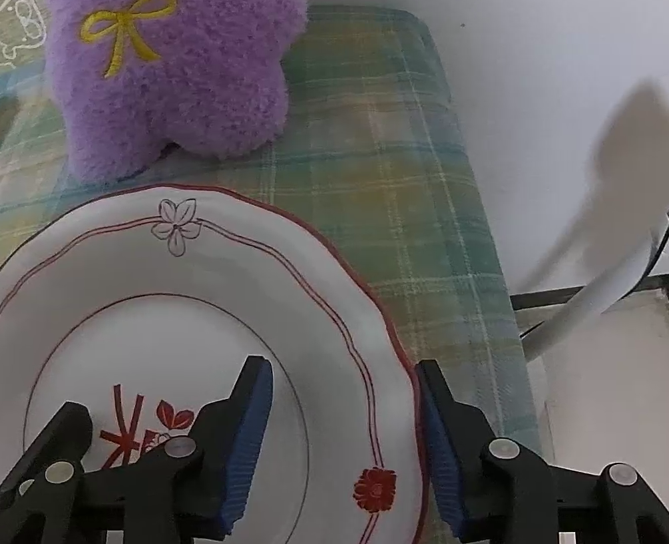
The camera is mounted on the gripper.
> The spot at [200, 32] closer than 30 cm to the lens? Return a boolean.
true
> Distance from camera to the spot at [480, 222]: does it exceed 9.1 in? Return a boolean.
false
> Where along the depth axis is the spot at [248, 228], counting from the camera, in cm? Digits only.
13.1
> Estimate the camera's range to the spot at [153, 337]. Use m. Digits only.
0.138
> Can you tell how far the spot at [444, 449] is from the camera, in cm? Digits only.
8.5
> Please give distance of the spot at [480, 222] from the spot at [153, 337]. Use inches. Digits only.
5.4
